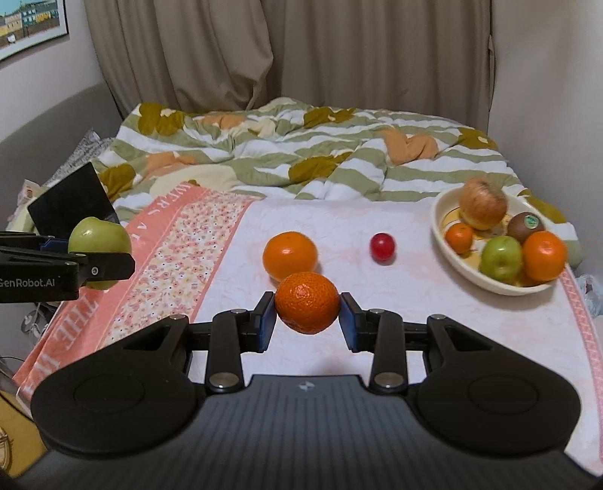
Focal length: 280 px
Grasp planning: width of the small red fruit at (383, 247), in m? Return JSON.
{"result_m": 0.029}
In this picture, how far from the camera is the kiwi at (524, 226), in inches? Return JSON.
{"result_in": 11.1}
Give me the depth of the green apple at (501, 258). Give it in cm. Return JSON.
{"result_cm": 24.5}
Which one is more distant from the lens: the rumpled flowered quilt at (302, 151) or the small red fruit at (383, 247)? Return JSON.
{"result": "rumpled flowered quilt"}
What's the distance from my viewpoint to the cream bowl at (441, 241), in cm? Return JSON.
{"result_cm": 28.7}
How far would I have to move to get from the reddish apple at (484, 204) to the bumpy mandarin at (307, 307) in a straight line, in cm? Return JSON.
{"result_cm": 28.9}
